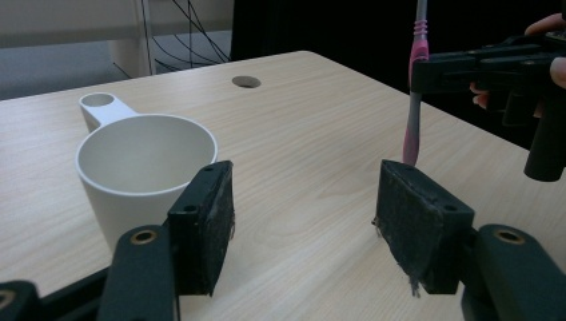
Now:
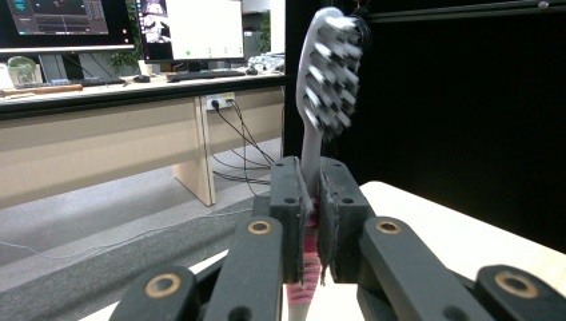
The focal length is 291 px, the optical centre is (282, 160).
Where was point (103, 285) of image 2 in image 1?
hidden
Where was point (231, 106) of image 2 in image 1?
out of view
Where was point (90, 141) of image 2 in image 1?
out of view
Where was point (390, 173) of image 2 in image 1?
hidden
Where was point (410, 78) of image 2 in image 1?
out of view
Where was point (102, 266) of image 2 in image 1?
hidden
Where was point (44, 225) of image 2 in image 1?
out of view
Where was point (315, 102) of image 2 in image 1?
moved
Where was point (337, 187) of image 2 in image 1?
on the gripper
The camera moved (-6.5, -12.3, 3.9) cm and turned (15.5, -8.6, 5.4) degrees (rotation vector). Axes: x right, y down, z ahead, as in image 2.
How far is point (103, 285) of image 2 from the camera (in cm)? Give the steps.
Same point in image 1: hidden, so can't triangulate
Depth by eye: about 121.6 cm
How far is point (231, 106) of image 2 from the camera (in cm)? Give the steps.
Same point in image 1: out of view, so can't triangulate
Depth by eye: about 161.6 cm
